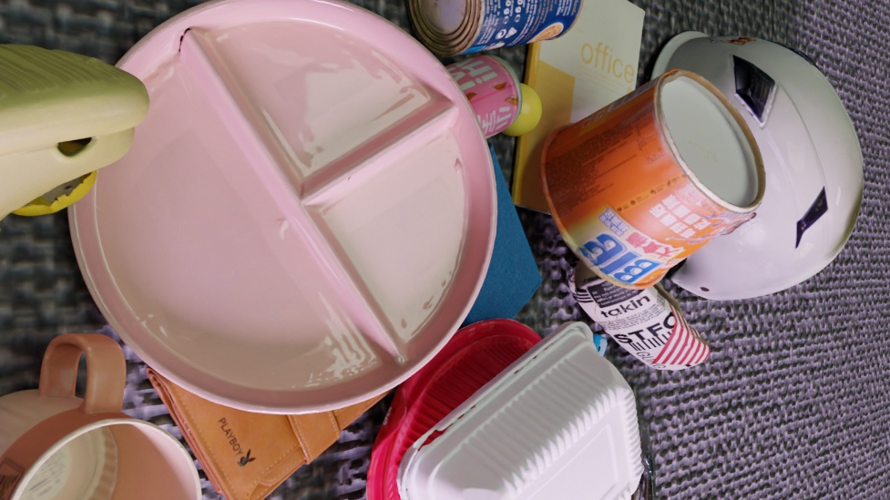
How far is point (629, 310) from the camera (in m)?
0.707
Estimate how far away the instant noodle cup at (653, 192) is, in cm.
64.3
